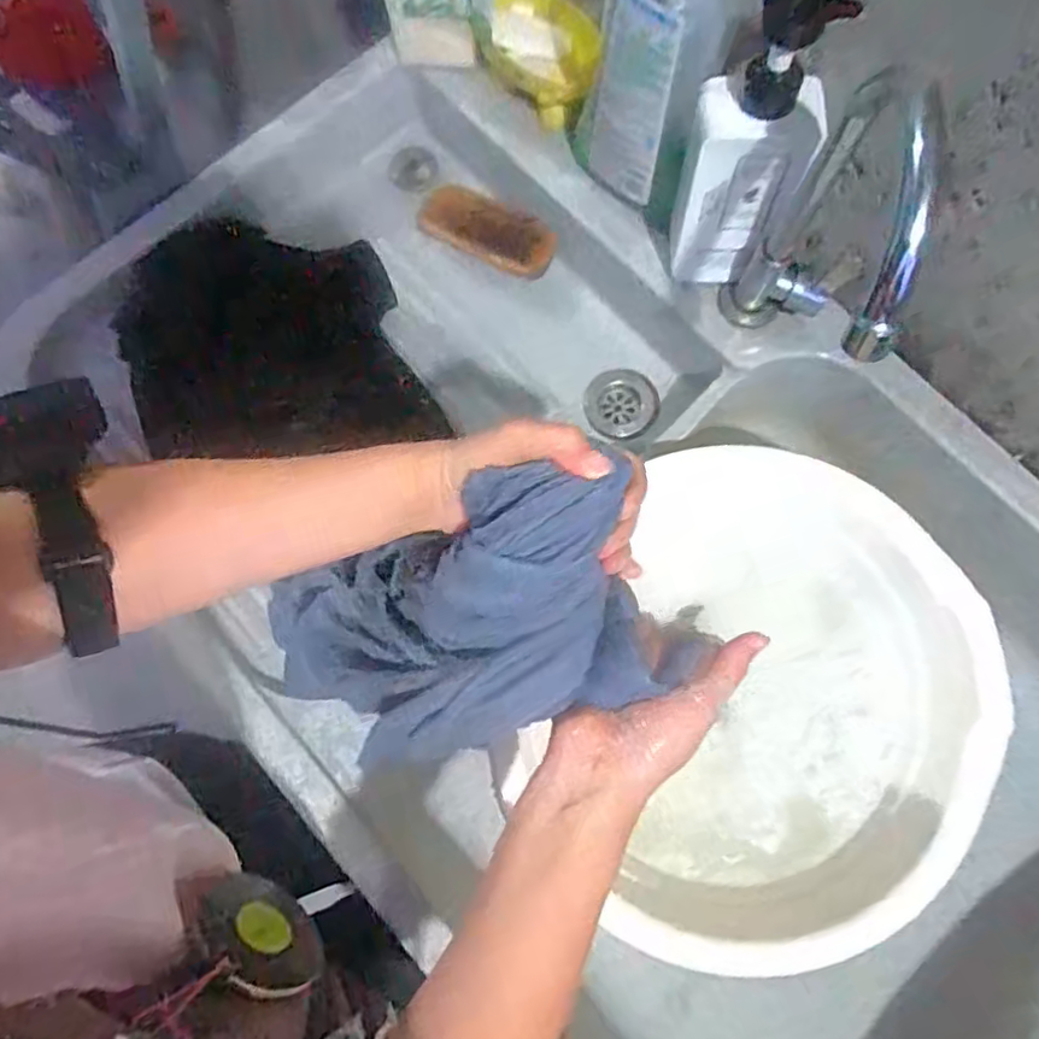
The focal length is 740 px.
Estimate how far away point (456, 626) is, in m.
0.369
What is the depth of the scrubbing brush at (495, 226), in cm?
69.0
